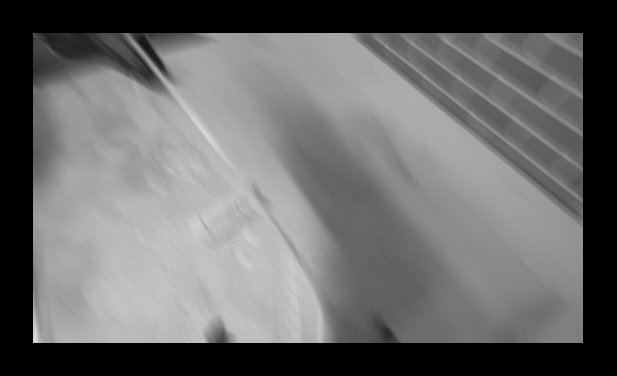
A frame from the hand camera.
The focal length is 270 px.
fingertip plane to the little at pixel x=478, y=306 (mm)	188
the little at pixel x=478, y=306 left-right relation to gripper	right
